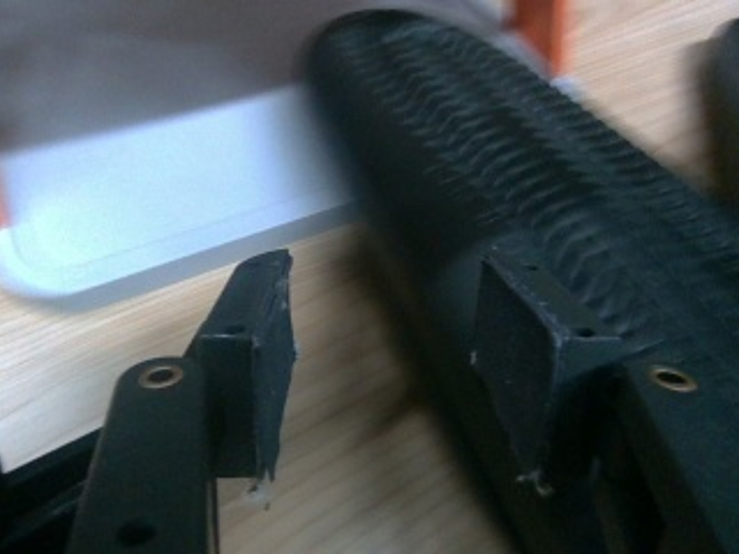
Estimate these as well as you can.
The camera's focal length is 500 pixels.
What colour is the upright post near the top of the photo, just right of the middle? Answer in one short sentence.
The post is orange.

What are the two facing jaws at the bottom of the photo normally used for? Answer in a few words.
Gripping and holding objects.

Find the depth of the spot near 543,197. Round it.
About 13 centimetres

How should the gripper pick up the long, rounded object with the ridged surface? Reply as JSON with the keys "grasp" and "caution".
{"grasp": "Close the jaws across its narrow width, with one jaw on each long side.", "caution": "Check first that it fits between the jaws, and avoid knocking the flat piece beside it."}

